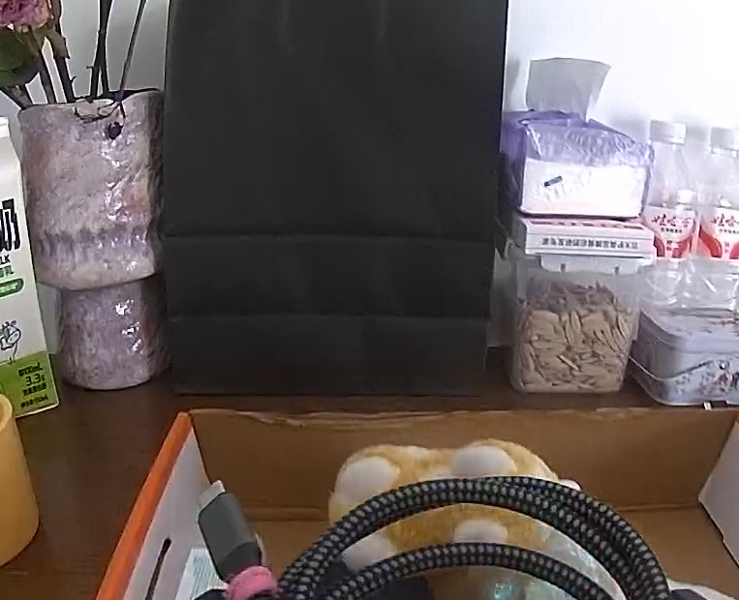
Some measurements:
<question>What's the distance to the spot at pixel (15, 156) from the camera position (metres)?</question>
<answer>Estimated at 0.495 metres.</answer>
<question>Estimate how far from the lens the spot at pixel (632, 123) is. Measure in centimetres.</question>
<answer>62.0 centimetres or so.</answer>
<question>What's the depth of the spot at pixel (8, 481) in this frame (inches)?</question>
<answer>Looks like 14.3 inches.</answer>
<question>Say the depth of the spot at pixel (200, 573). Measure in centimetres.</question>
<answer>It's about 26.3 centimetres away.</answer>
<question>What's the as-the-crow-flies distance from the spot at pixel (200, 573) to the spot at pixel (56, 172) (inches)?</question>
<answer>Looks like 14.5 inches.</answer>
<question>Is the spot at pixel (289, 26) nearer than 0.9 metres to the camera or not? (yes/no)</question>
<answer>yes</answer>
